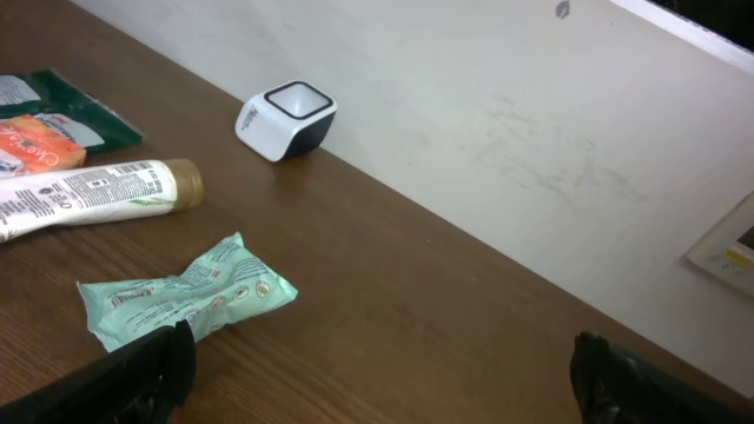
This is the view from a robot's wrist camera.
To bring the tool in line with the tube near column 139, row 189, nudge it left.
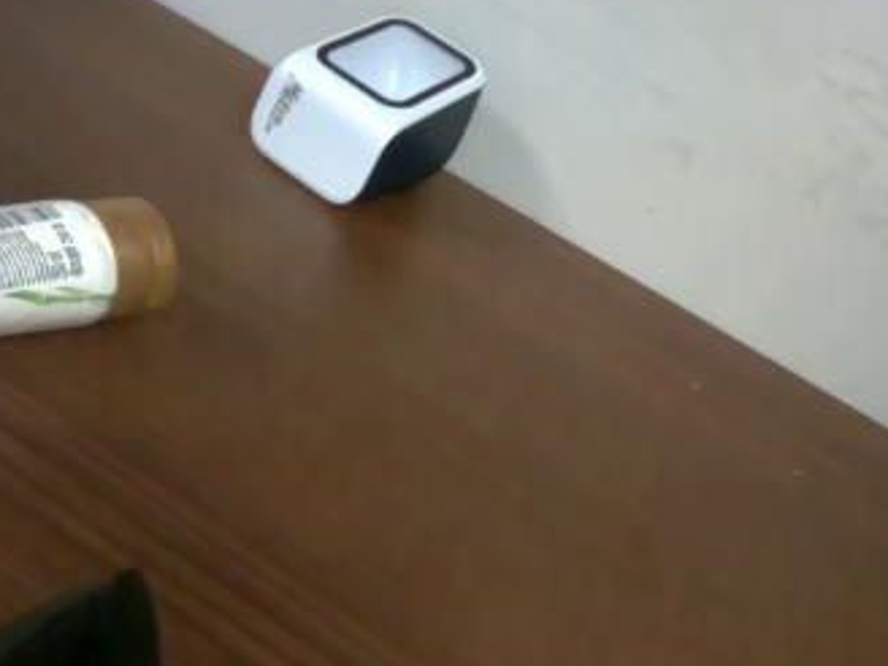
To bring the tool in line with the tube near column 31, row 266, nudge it left.
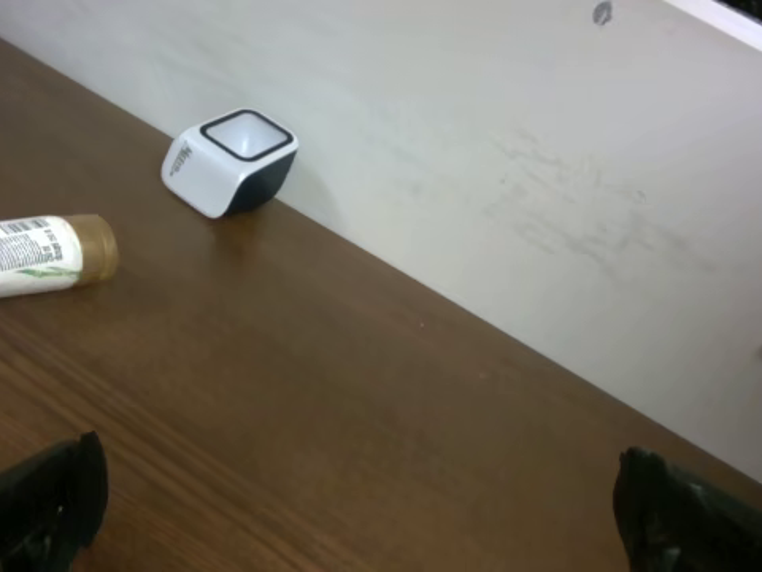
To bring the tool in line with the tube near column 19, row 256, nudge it left.
